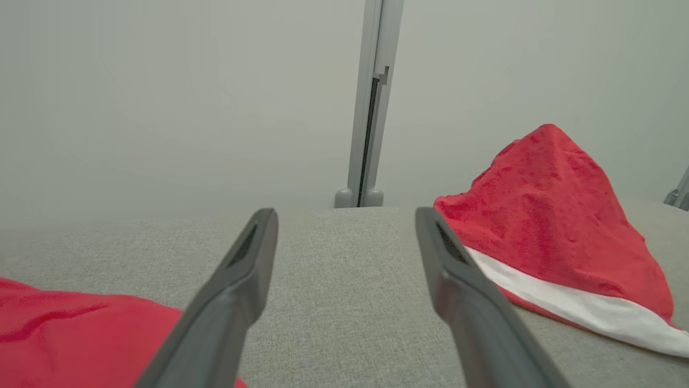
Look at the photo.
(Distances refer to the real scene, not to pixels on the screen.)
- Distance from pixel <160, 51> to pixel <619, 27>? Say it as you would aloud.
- Thirty-six inches.
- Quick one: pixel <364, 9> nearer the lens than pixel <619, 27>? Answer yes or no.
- Yes.
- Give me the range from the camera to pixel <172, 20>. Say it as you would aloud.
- Twenty-two inches.
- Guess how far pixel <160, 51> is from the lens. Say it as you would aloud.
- Twenty-two inches.
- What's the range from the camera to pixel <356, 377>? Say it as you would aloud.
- Eight inches.
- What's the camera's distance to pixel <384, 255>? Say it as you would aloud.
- Thirteen inches.
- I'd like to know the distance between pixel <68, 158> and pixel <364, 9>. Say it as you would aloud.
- Twenty-three inches.
